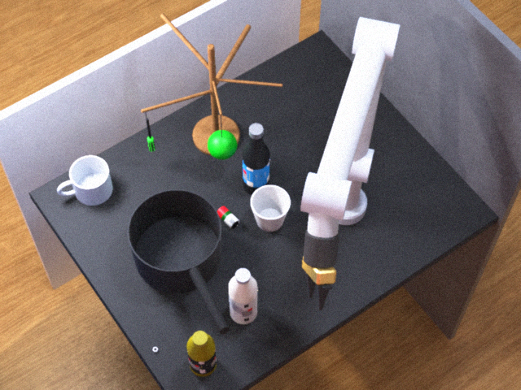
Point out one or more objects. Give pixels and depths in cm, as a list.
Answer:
- battery [228,217]: 224.9 cm
- mug [89,181]: 232.0 cm

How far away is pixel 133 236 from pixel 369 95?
0.641 m

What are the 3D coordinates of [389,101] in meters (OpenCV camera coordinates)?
(0.315, -0.229, 2.445)

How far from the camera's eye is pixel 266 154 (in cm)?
218.8

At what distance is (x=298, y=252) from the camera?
7.330ft

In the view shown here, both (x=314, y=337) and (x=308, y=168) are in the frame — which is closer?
(x=314, y=337)

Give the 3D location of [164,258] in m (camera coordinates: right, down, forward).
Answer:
(-0.212, 0.142, 2.220)

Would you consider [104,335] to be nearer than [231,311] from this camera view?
No

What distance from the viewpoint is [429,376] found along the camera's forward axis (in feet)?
9.320

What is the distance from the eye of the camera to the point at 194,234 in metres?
2.251

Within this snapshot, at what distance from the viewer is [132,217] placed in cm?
214.8

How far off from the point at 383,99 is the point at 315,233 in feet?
2.383

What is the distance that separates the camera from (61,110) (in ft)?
7.707

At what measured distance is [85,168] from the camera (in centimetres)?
230.7

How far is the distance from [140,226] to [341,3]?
72.2cm

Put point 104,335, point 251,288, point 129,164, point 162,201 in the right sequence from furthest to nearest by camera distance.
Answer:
point 104,335, point 129,164, point 162,201, point 251,288

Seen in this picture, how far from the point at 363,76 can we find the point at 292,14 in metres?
0.817

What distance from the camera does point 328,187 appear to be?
178.7 centimetres
